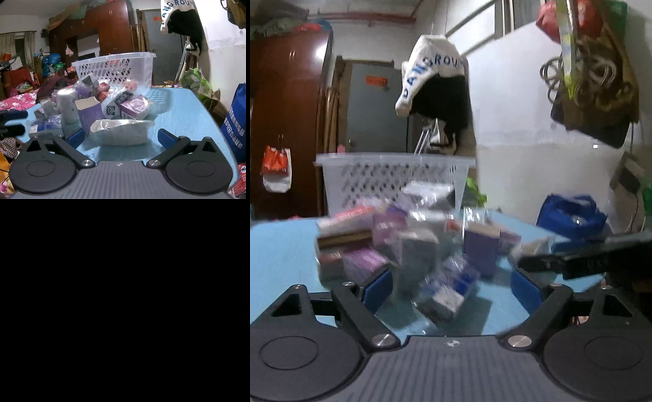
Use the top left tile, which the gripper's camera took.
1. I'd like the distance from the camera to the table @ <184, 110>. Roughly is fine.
231 mm
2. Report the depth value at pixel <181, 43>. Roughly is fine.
2095 mm
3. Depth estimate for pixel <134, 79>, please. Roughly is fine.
306 mm
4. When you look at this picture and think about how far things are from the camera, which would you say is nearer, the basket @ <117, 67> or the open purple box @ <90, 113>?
the open purple box
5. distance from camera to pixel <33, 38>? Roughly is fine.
2497 mm
